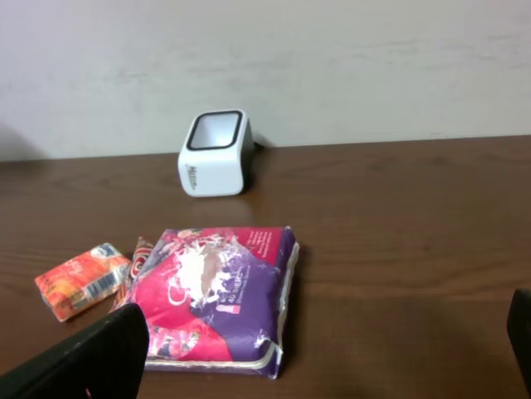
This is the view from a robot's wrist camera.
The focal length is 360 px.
The orange snack packet at pixel (74, 286) lies ahead of the gripper tips, along the gripper axis, by 18.7 centimeters.
To bring the tool in line with the orange snack packet at pixel (74, 286), nudge it left.
